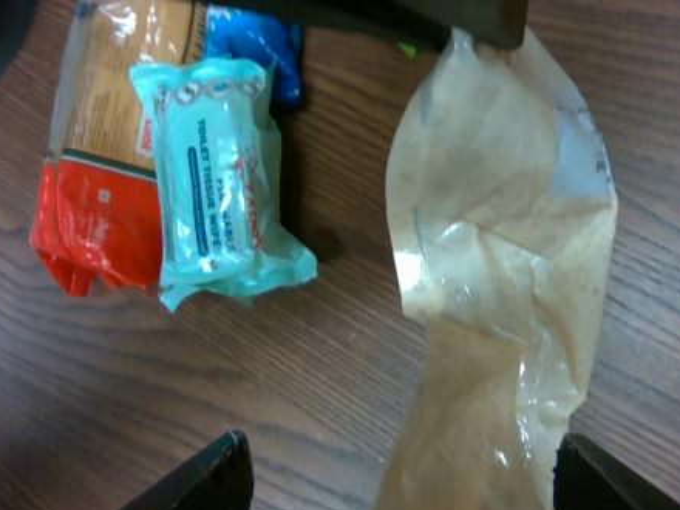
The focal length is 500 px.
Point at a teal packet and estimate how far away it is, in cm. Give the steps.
Location: (235, 255)
Opposite edges: (208, 60), (240, 295)
Size in the image = √((240 − 208)² + (295 − 60)²) = 237 px
Physical size ≈ 11.4 cm
Depth = focal length × physical size ÷ size in the image = 500 × 11.4 ÷ 237 = 24.1 cm
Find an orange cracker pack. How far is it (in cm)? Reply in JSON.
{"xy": [98, 217], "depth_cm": 23.7}
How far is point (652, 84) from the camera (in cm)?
22.6
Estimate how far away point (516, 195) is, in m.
0.12
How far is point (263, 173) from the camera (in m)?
0.23
